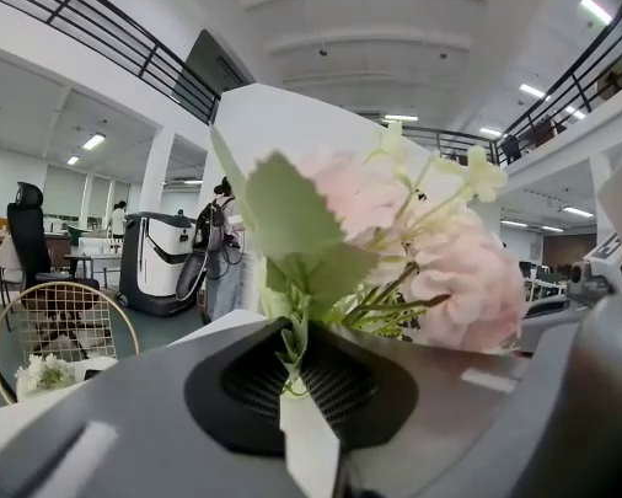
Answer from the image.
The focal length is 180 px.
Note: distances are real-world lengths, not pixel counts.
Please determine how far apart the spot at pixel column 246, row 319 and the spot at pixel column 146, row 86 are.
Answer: 3.20 m
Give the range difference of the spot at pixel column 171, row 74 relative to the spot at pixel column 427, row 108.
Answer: -3.54 m
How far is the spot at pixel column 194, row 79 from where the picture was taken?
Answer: 2.25 m
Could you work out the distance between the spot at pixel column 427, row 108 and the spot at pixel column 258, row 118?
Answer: 6.66 m
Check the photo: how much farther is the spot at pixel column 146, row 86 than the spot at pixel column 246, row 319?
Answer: 0.78 m
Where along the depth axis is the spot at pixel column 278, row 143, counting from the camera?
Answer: 2.53 m
